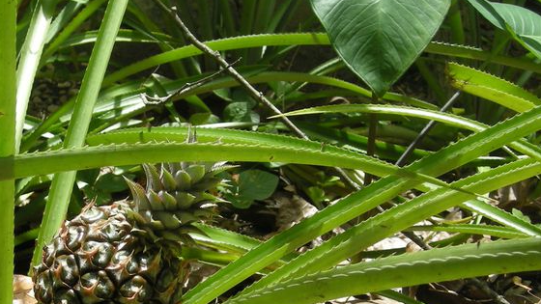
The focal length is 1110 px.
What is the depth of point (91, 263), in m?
0.908
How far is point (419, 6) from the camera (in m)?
0.999
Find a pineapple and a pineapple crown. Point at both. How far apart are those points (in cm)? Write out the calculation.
Pineapple: pixel (123, 261), depth ≈ 91.0 cm
Pineapple crown: pixel (177, 194), depth ≈ 91.2 cm
Offset across the image ≈ 7.0 cm
Depth offset = 91.2 - 91.0 = 0.2 cm
Straight-line distance = sqrt(offset across the image^2 + depth offset^2) = sqrt(7.0^2 + 0.2^2) = 7.0 cm
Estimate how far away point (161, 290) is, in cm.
91.6
